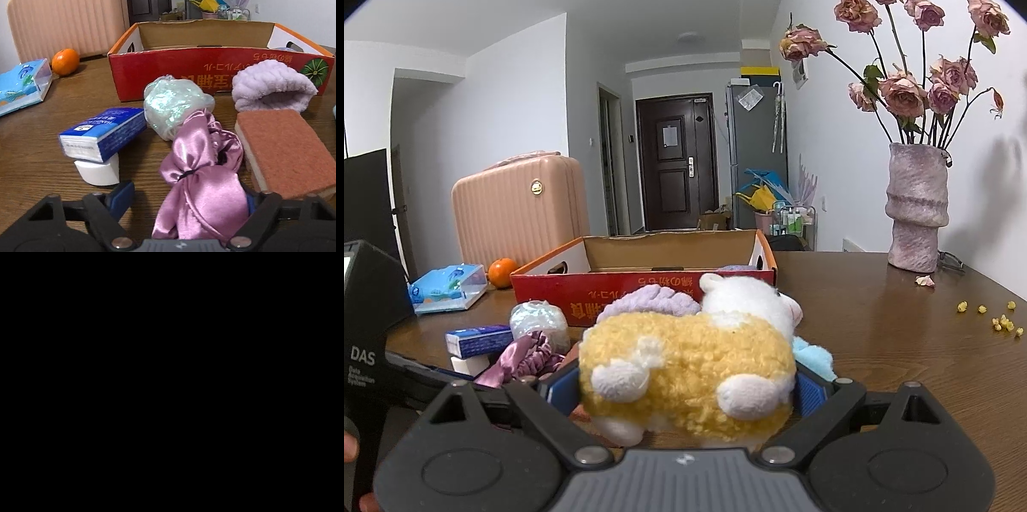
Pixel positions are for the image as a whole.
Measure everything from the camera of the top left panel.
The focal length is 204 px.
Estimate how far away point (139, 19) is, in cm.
407.4
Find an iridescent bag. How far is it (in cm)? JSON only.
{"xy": [172, 107], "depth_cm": 17.6}
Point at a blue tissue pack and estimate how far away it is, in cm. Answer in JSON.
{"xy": [104, 134], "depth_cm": 15.0}
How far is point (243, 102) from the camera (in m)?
0.21
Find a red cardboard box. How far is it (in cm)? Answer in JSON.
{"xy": [222, 71], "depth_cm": 24.5}
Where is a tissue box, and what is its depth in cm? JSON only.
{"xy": [15, 88], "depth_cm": 25.7}
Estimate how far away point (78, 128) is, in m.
0.16
